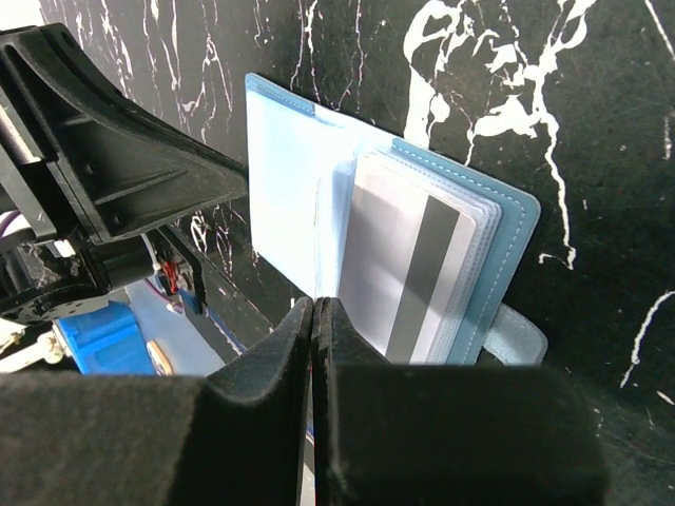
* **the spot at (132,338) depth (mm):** 773
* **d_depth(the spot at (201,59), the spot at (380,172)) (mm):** 87
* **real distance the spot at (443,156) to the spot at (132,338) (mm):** 783
